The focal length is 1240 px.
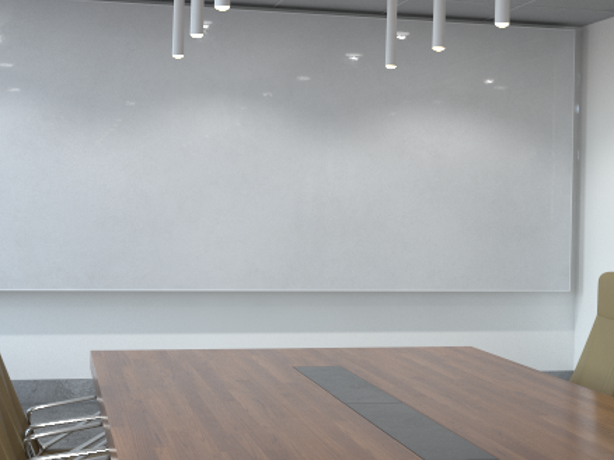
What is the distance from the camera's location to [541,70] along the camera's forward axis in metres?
11.5

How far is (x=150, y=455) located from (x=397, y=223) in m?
7.10

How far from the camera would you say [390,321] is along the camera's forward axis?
11.5 m

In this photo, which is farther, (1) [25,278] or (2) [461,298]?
(2) [461,298]

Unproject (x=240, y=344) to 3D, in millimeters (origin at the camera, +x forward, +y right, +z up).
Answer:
(11204, -589, -1018)

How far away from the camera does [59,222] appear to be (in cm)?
1066

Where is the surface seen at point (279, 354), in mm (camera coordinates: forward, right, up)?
(7170, -153, -709)

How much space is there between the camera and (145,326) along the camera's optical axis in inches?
434

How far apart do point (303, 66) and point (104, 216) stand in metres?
2.18

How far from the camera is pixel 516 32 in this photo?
11425 millimetres

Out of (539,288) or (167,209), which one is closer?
(167,209)

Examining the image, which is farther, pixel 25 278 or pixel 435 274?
pixel 435 274

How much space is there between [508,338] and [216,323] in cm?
277

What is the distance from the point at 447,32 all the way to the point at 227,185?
246 centimetres

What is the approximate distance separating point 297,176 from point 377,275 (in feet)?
3.80

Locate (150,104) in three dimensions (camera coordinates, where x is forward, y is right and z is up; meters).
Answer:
(10.78, -1.34, 1.08)

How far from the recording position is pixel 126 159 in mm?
10749

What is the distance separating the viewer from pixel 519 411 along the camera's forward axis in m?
5.28

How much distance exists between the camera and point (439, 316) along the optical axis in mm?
11562

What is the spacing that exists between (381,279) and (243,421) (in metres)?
6.32

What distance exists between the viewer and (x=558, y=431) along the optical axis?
4.83m
